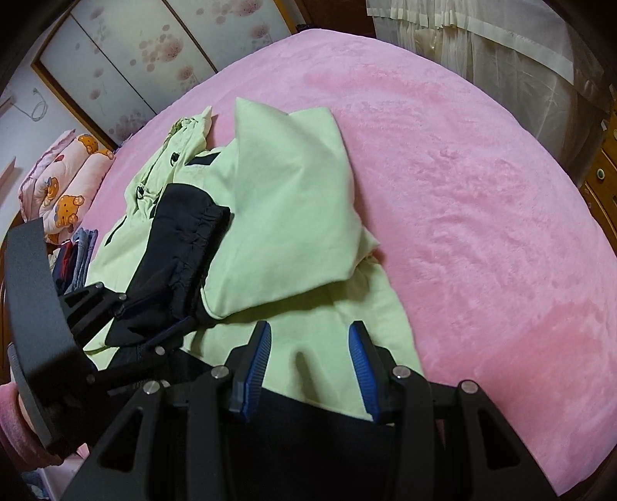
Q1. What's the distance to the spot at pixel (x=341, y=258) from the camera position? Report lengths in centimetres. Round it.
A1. 13 centimetres

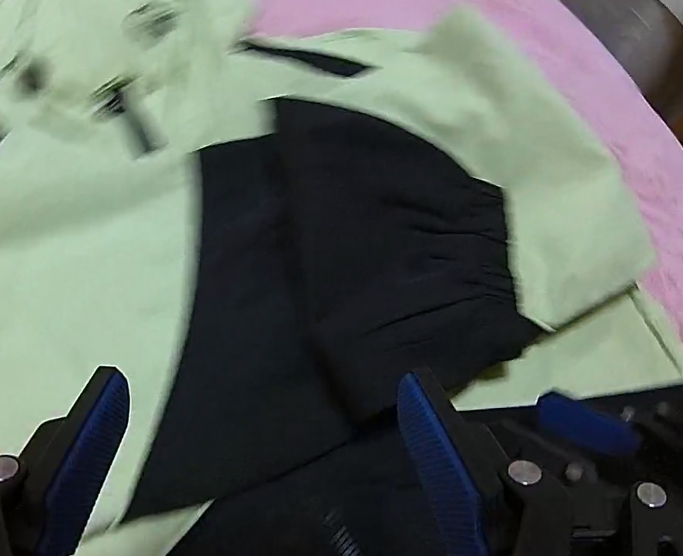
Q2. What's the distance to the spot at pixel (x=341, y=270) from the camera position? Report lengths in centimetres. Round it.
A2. 28 centimetres

